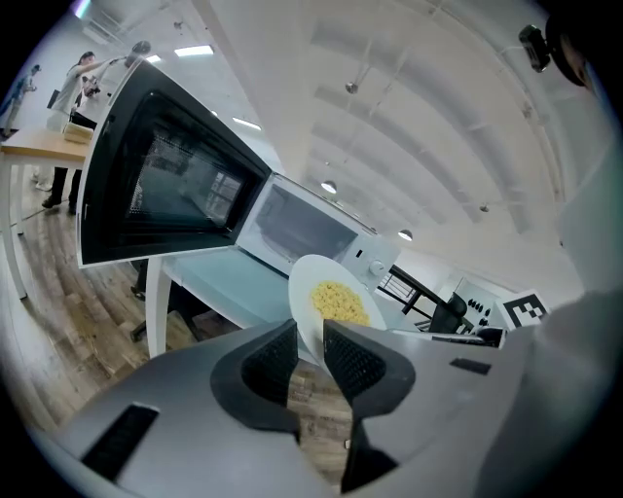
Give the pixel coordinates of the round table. not in view
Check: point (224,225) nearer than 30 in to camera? yes
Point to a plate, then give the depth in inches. (308,278), 5.7 in
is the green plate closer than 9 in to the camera not visible
